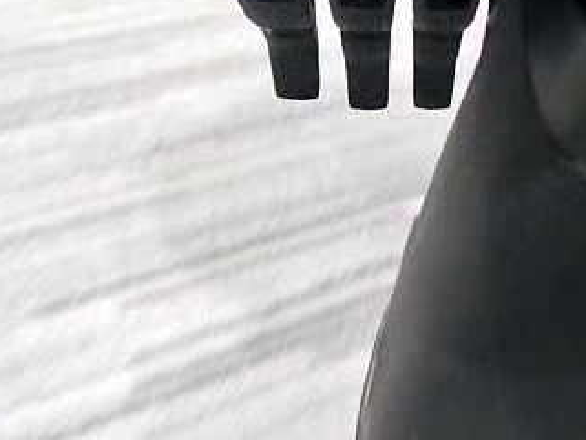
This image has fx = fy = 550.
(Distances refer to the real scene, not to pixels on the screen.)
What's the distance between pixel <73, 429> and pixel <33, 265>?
6.0 inches.
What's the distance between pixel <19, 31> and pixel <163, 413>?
18.2 inches.
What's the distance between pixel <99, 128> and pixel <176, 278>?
7.5 inches.
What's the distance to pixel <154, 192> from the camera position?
23.4 inches.
